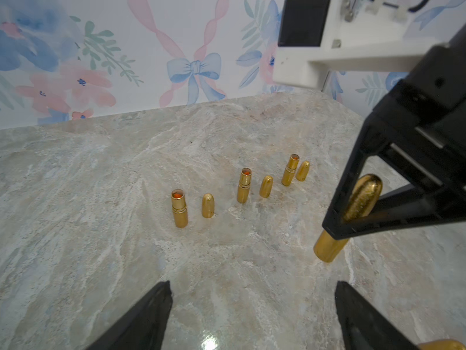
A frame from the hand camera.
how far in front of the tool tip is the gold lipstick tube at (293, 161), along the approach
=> 25.5 centimeters along the approach axis.
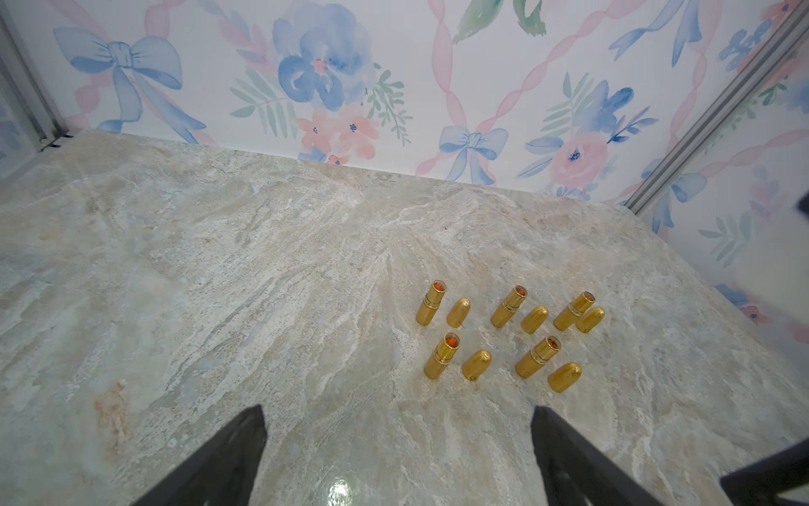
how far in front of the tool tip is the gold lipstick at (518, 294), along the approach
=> 20.9 centimeters along the approach axis.
